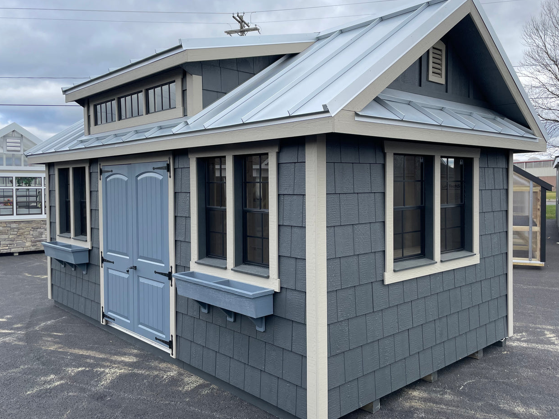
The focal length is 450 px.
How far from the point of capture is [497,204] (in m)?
5.06

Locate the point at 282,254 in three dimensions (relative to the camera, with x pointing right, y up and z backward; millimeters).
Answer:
(23, -364, -3647)

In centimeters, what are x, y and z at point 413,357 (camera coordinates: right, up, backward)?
(125, -139, -418)

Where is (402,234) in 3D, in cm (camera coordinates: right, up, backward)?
(116, -23, -422)

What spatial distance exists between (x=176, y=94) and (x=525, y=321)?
562cm

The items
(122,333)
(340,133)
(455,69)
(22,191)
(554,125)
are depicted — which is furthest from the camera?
(554,125)

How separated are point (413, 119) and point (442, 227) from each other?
1.57 metres

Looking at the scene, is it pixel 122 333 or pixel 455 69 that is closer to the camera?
pixel 455 69

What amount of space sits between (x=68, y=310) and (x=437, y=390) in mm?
5705

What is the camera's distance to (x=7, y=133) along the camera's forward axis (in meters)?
12.8

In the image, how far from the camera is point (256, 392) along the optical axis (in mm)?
3946

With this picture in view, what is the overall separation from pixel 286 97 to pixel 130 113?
2932 mm

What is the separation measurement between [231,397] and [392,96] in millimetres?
3135

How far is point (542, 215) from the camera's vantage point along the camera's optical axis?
31.9ft

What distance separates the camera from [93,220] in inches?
248

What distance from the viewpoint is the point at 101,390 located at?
4442mm

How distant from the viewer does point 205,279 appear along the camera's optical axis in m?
4.31

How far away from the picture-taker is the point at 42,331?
6.30m

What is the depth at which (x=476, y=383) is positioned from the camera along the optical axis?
4.44 metres

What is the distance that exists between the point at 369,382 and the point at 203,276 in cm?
182

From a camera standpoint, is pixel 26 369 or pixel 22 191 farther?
pixel 22 191

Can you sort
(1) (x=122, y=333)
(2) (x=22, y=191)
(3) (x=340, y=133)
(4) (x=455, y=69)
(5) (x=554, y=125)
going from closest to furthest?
1. (3) (x=340, y=133)
2. (4) (x=455, y=69)
3. (1) (x=122, y=333)
4. (2) (x=22, y=191)
5. (5) (x=554, y=125)

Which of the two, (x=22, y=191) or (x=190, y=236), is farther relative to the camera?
(x=22, y=191)
